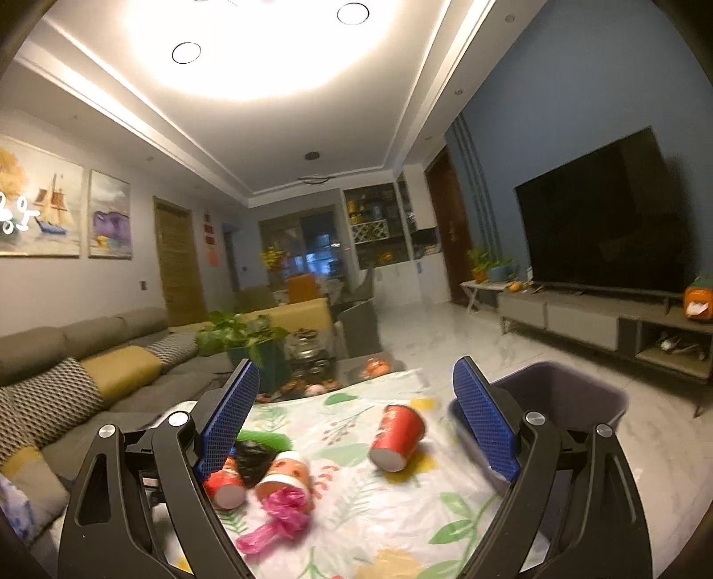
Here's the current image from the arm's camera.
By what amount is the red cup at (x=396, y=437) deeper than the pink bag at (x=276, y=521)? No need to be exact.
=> roughly 0.1 m
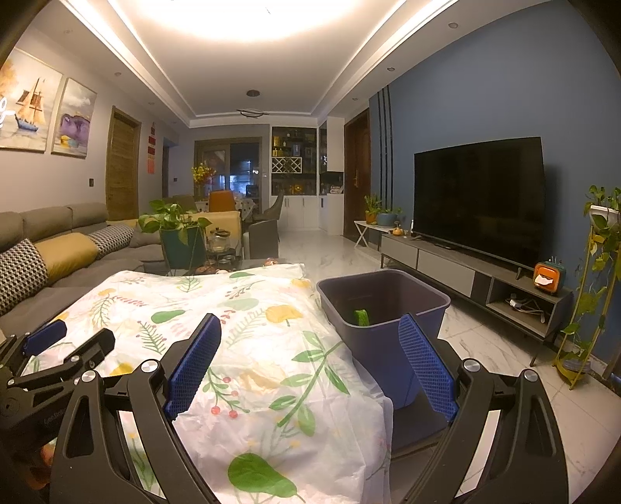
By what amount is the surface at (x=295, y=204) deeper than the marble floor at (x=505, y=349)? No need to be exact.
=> roughly 4.2 m
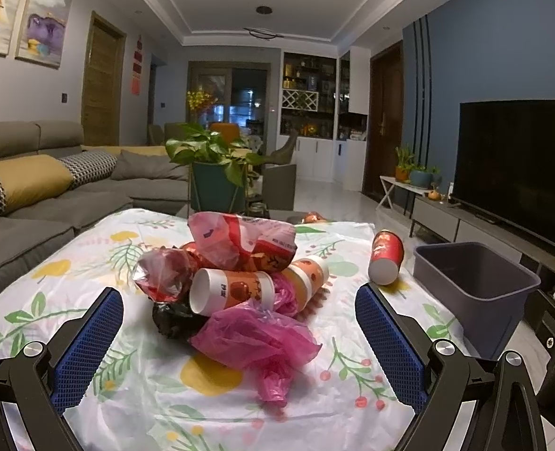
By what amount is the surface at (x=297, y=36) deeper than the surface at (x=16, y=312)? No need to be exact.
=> roughly 4.0 m
